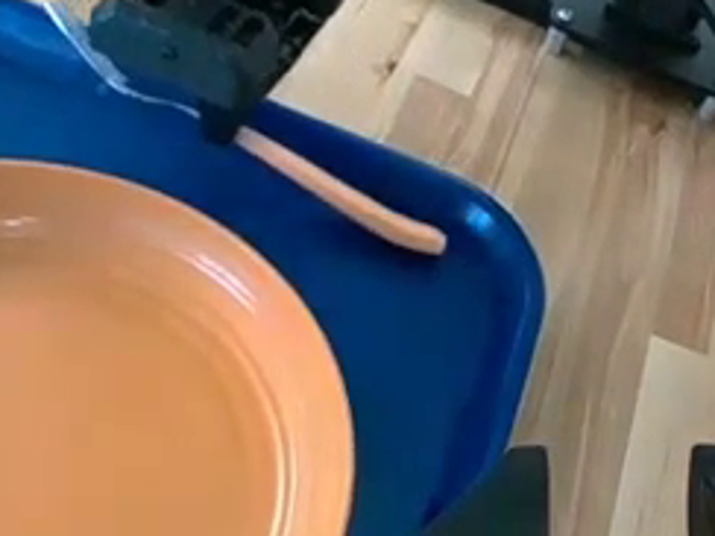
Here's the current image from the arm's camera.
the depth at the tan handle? 18.3 inches
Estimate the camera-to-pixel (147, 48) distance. 13.6 inches
